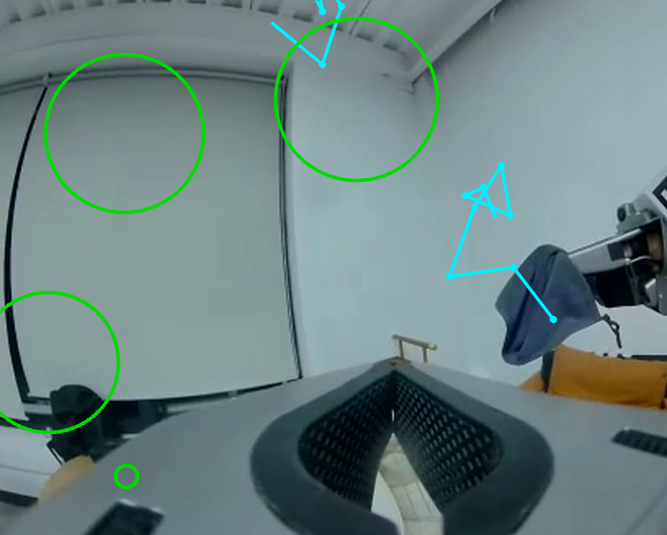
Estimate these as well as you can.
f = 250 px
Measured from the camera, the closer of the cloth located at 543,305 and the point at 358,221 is the cloth located at 543,305.
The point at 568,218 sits 0.8 metres from the camera.
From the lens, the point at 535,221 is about 1.0 metres away.
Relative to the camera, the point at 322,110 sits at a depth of 1.4 metres.
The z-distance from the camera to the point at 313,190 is 1.4 metres.
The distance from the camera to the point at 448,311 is 1.6 metres.
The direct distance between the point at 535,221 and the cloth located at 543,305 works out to 1.2 metres.
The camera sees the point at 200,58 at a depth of 1.2 metres.
